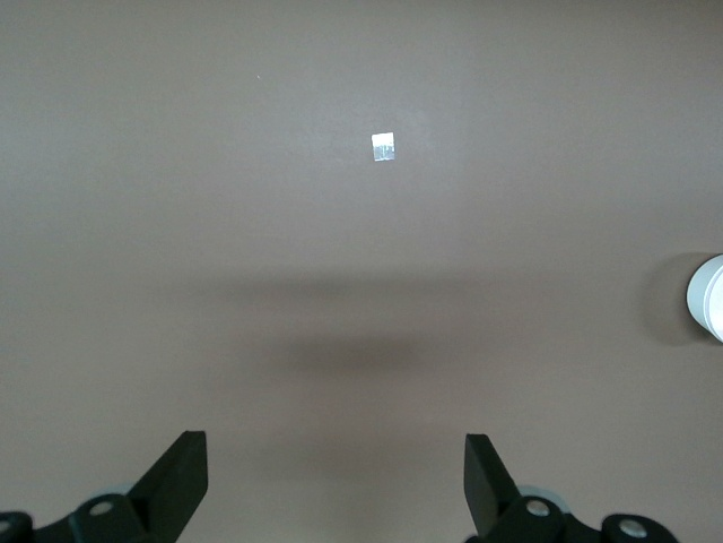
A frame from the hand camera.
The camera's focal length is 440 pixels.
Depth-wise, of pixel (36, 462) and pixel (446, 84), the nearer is pixel (446, 84).
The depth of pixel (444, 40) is 48.4 centimeters.
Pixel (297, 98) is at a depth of 49.6 centimeters.
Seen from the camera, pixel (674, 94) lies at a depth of 49.7 centimeters.
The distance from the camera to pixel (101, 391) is 57.1 centimeters.
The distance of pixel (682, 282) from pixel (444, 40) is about 41.5 centimeters.
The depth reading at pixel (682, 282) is 54.4 centimeters.
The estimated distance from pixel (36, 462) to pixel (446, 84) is 72.3 centimeters.
